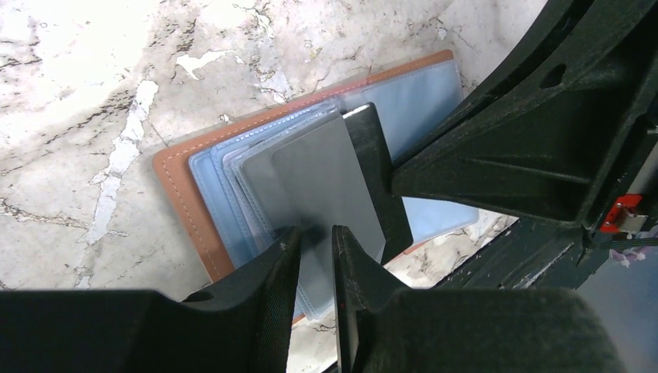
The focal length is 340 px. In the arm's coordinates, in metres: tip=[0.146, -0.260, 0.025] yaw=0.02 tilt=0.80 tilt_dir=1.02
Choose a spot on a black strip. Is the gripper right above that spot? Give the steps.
Black strip: at (376, 166)
Spot straight below the gripper: (308, 228)
Offset right in the image ~ 0.037 m
Offset up in the image ~ 0.026 m
Image right, in the arm's axes = (cos(yaw), sin(yaw)) = (cos(0.02), sin(0.02)) = (1.000, 0.020)
Image up, in the arm's axes = (-sin(yaw), cos(yaw)) = (-0.020, 1.000)
Move = offset right * image right + offset up * image up = 0.037 * (1.000, 0.020) + 0.026 * (-0.020, 1.000) = (0.036, 0.027) m
New position = tip + move = (0.146, -0.260) + (0.036, 0.027) = (0.182, -0.233) m
Length of the move = sqrt(0.036**2 + 0.027**2) = 0.045 m
Lined up (within 0.02 m)? 0.045 >= 0.02, so no
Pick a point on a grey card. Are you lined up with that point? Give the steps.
Grey card: at (318, 175)
Spot straight below the gripper: (308, 228)
Offset right in the image ~ 0.004 m
Offset up in the image ~ 0.024 m
Image right, in the arm's axes = (cos(yaw), sin(yaw)) = (cos(0.02), sin(0.02)) = (1.000, 0.020)
Image up, in the arm's axes = (-sin(yaw), cos(yaw)) = (-0.020, 1.000)
Move = offset right * image right + offset up * image up = 0.004 * (1.000, 0.020) + 0.024 * (-0.020, 1.000) = (0.004, 0.024) m
New position = tip + move = (0.146, -0.260) + (0.004, 0.024) = (0.150, -0.236) m
Length of the move = sqrt(0.004**2 + 0.024**2) = 0.024 m
Lined up (within 0.02 m)? 0.024 >= 0.02, so no
